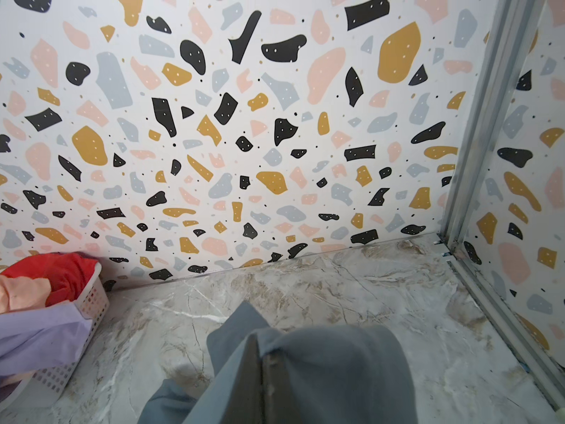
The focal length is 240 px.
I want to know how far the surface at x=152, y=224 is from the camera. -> 48.5 centimetres
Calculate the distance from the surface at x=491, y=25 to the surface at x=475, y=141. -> 14.5 centimetres
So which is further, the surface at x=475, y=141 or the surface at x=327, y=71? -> The surface at x=475, y=141
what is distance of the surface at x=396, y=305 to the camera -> 42.4 centimetres
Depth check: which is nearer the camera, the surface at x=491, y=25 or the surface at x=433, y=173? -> The surface at x=491, y=25
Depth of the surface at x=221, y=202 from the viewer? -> 46.6 centimetres
